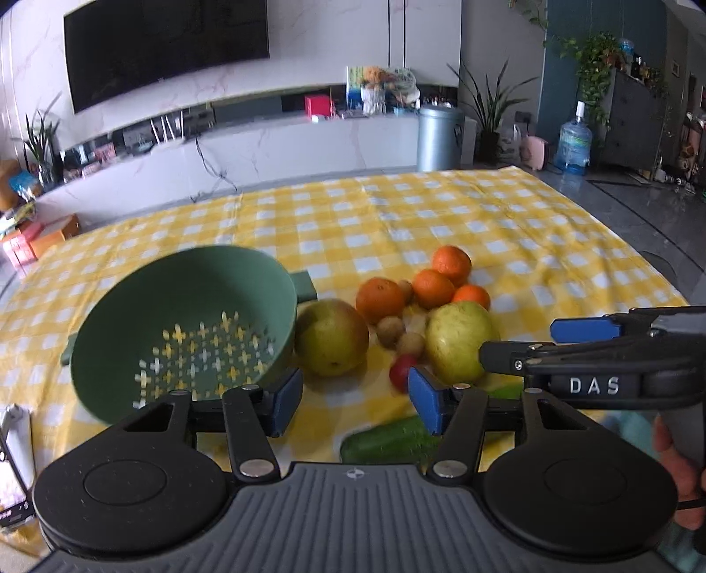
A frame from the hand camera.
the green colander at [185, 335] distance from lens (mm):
283
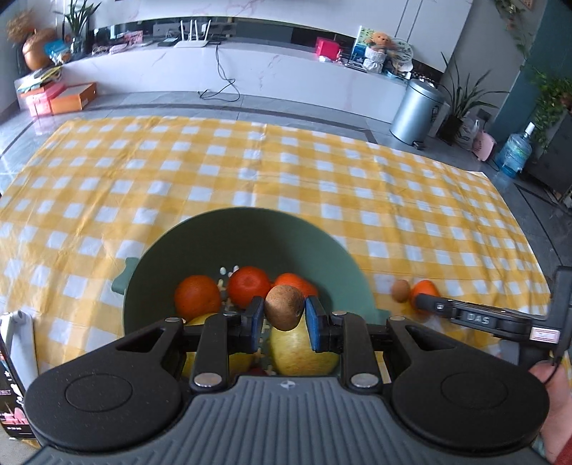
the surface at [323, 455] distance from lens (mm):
37
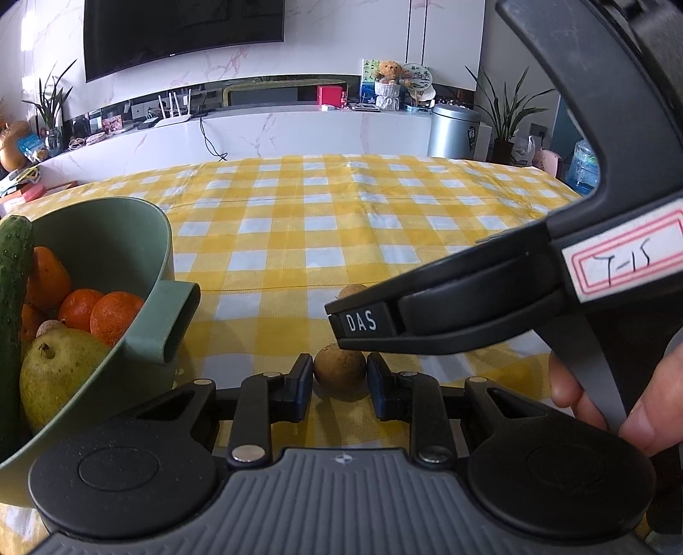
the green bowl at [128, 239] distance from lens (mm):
169
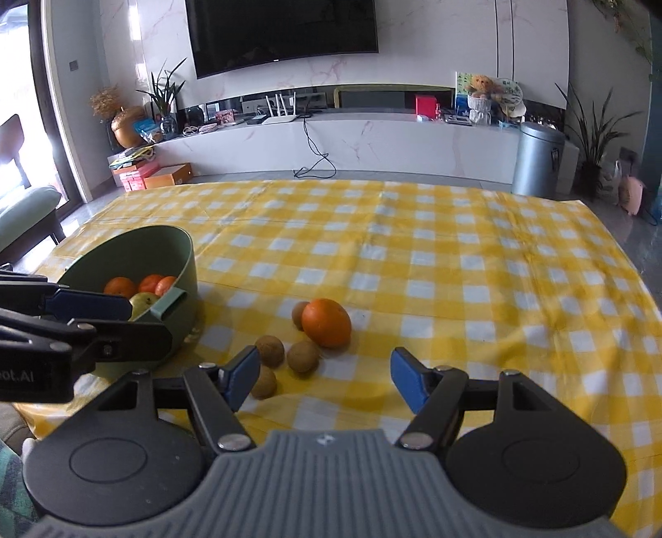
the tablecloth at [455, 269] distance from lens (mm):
345
